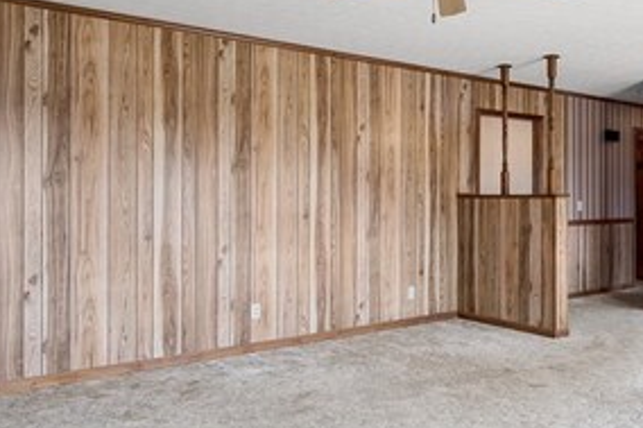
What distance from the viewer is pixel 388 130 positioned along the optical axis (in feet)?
19.8

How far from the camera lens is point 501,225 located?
608 centimetres

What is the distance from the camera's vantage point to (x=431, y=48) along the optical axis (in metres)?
5.44

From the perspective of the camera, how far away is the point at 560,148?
730 cm

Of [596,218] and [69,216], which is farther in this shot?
[596,218]

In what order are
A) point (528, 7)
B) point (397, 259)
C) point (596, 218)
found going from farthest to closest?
point (596, 218), point (397, 259), point (528, 7)

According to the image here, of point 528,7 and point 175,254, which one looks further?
point 175,254

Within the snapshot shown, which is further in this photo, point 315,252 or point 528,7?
point 315,252

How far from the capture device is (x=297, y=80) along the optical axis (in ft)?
18.2

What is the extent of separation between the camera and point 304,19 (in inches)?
184

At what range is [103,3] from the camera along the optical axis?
4.53 m

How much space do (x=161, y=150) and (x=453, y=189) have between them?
2898mm

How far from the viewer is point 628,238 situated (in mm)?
8187

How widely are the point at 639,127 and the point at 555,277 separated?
3994mm

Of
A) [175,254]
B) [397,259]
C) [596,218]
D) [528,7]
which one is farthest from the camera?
[596,218]

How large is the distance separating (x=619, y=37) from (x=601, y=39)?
145mm

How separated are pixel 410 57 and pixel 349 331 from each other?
246 cm

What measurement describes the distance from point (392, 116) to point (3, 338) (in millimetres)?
3424

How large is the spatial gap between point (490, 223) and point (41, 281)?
12.2 ft

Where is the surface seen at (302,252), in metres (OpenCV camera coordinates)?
(-0.12, 0.31, 5.60)

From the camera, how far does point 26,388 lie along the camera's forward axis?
451 cm

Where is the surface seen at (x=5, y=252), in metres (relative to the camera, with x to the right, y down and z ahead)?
(-1.86, 0.23, 4.49)

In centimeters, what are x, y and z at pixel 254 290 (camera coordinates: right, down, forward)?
(-47, 59, 538)
